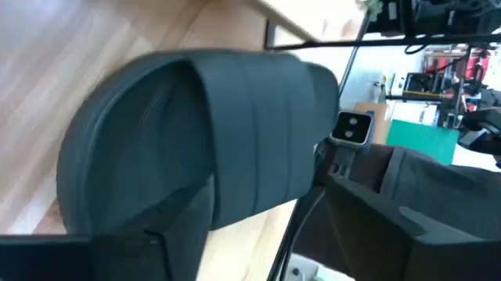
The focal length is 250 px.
The black slide at x=196, y=140 lies to the gripper's left.
Counting only the direction the gripper points, the black slide at x=196, y=140 is ahead of the jaw tips by 28 mm.
The TCP, moving up or down in the tool frame to center on the black slide at x=196, y=140, needs to go 11 mm up.
